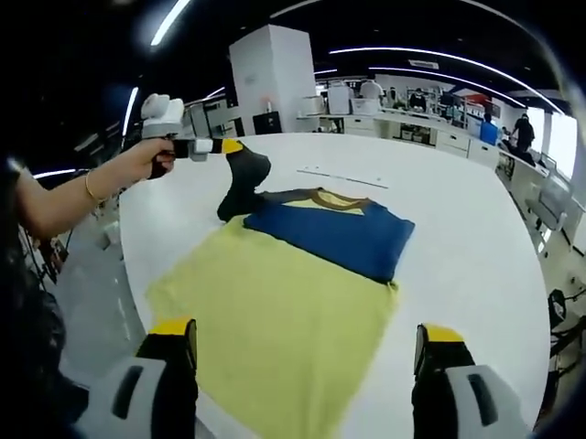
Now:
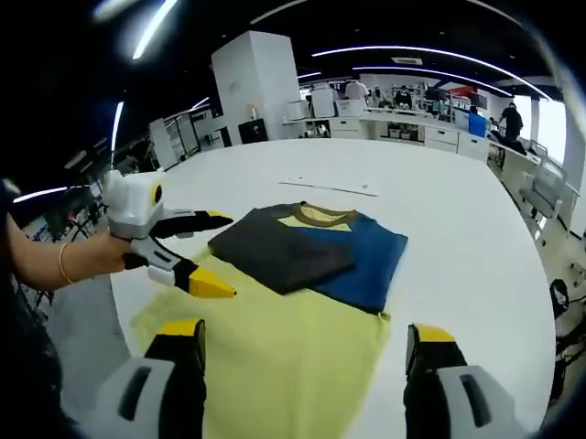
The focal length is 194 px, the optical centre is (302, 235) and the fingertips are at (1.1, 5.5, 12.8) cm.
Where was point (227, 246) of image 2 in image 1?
[246, 222]
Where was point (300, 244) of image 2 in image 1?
[316, 223]
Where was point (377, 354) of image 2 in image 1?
[387, 320]
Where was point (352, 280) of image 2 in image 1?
[363, 254]
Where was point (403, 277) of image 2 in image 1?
[409, 256]
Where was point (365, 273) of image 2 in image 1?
[376, 250]
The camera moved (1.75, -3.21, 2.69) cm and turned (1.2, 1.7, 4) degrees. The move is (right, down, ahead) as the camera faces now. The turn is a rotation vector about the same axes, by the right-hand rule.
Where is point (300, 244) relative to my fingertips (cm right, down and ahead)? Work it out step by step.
In image 1: (316, 223)
Lens distortion: small
Corrected for the turn = (316, 223) rotated by (-1.2, -1.7, -4) degrees = (309, 226)
Disparity in y = 226 − 244 = -18 px
Pixels from centre = 226 − 235 = -9 px
Depth = (focal length × move down − pixels from centre × move ahead) / disparity = (194 × (-3.21) − (-9) × 2.69) / (-18) = (-622.74 − (-24.21)) / (-18) = -598.53 / (-18) = 33.3 cm
Right of the camera ≈ -0.3 cm
Down from the camera ≈ 1.7 cm
From the fingertips = (right, down, depth) − fingertips = (-0.3, 1.7, 33.3) − (1.1, 5.5, 12.8) = (-1.4, -3.8, 20.5) cm
Between the fingers? no
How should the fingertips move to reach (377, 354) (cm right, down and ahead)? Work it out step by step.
In image 1: (387, 320)
Lens distortion: too large to triangulate
Depth by eye ≈ 17.1 cm
Right of the camera ≈ 8.2 cm
Down from the camera ≈ 13.1 cm
From the fingertips = (right, down, depth) − fingertips = (8.2, 13.1, 17.1) − (1.1, 5.5, 12.8) = (7.1, 7.6, 4.3) cm
Between the fingers? no
